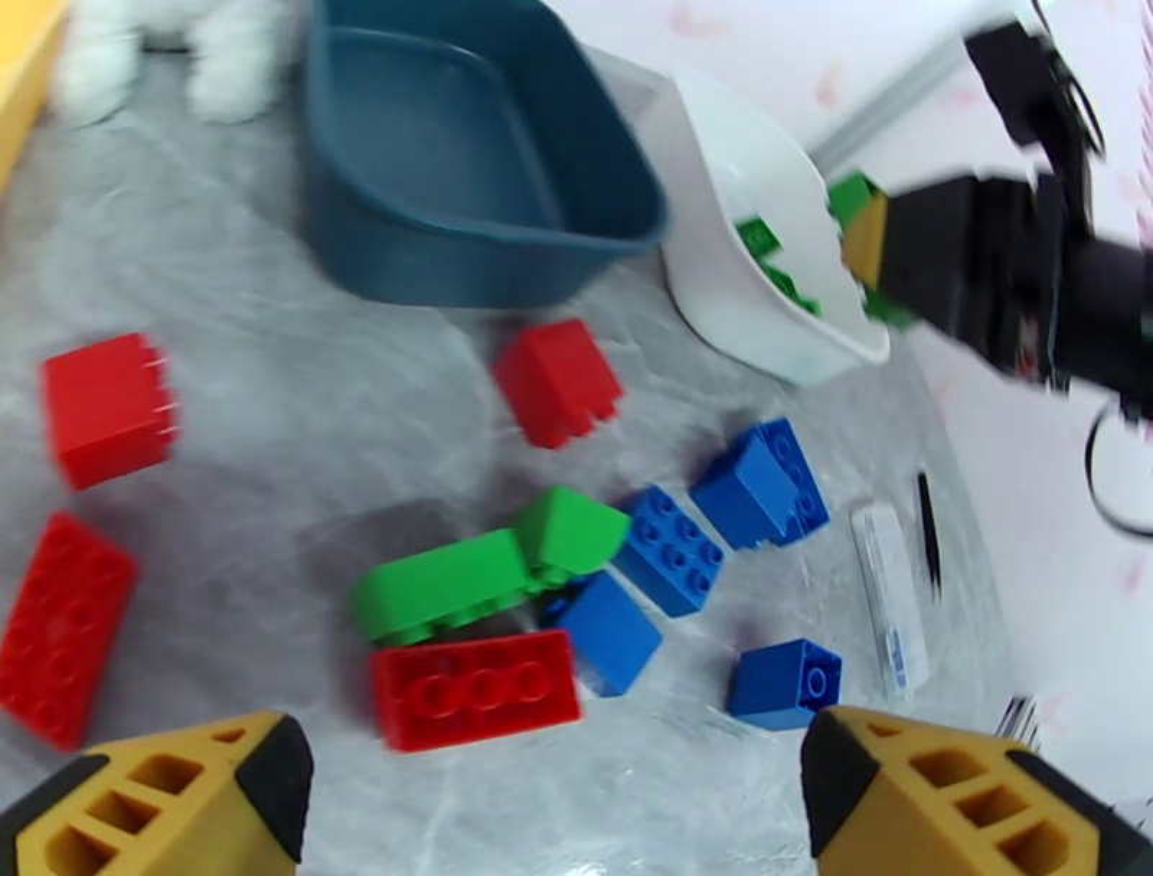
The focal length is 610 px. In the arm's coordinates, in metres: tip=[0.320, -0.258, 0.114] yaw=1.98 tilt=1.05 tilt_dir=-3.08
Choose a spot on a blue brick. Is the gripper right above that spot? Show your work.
Blue brick: pixel (783, 682)
Going straight down, the gripper lands at: (409, 738)
Error right in the picture: about 0.153 m
Error up in the picture: about 0.020 m
Picture right, in the arm's axes = (cos(yaw), sin(yaw)) = (cos(1.98), sin(1.98)) = (-0.398, 0.917)
Picture up, in the arm's axes = (-sin(yaw), cos(yaw)) = (-0.917, -0.398)
Move = error right * picture right + error up * picture up = 0.153 * (-0.398, 0.917) + 0.020 * (-0.917, -0.398) = (-0.079, 0.132) m
Goal = tip + move = (0.320, -0.258) + (-0.079, 0.132) = (0.241, -0.126) m
Distance to move = sqrt((-0.079)^2 + 0.132^2) = 0.154 m
Lined up (within 0.02 m)? 0.154 >= 0.02, so no
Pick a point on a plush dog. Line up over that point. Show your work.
Plush dog: pixel (242, 43)
Going straight down, the gripper lands at: (409, 738)
Error right in the picture: about -0.132 m
Error up in the picture: about 0.256 m
Picture right, in the arm's axes = (cos(yaw), sin(yaw)) = (cos(1.98), sin(1.98)) = (-0.398, 0.917)
Picture up, in the arm's axes = (-sin(yaw), cos(yaw)) = (-0.917, -0.398)
Move = error right * picture right + error up * picture up = -0.132 * (-0.398, 0.917) + 0.256 * (-0.917, -0.398) = (-0.182, -0.223) m
Goal = tip + move = (0.320, -0.258) + (-0.182, -0.223) = (0.138, -0.481) m
Distance to move = sqrt((-0.182)^2 + (-0.223)^2) = 0.288 m
Already lined up (within 0.02 m)? 0.288 >= 0.02, so no
